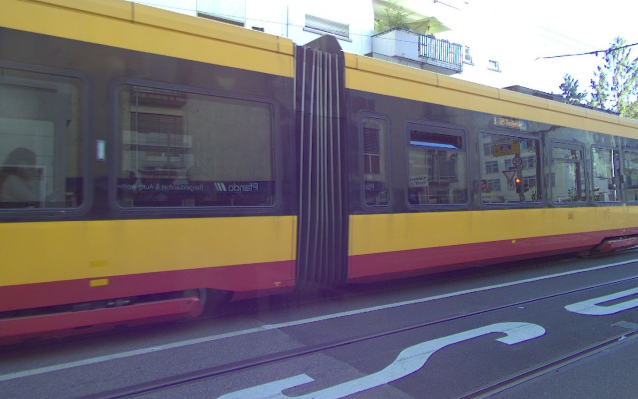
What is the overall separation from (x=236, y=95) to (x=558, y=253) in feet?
29.6

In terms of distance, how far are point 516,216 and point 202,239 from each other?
19.7ft

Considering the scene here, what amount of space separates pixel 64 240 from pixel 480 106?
21.5 feet

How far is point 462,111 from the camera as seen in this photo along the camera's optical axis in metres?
7.51

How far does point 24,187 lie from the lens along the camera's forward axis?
3695 mm

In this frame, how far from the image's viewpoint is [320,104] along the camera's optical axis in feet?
18.7

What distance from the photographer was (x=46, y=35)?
377cm

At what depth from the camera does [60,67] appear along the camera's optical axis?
3.89 meters

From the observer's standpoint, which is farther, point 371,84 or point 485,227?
point 485,227

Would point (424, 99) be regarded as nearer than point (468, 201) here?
Yes

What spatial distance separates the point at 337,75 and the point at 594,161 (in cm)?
734

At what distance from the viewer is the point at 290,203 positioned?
17.4 ft

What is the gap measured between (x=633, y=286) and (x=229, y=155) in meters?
6.68

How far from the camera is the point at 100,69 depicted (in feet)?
13.3

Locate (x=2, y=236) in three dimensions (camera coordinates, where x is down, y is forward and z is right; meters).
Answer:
(0.30, 3.61, -2.64)

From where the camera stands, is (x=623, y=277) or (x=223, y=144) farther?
(x=623, y=277)

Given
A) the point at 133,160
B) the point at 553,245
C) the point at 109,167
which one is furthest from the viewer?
the point at 553,245

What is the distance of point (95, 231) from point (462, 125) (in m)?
5.63

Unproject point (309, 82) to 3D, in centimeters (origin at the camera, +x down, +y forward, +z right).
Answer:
(-139, 544, -12)

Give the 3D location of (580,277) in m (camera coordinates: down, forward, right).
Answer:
(1.29, 7.98, 4.54)

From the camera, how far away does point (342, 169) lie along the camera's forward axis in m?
5.83

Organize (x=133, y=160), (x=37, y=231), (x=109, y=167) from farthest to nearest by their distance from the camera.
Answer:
(x=109, y=167) > (x=133, y=160) > (x=37, y=231)

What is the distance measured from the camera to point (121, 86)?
417 cm
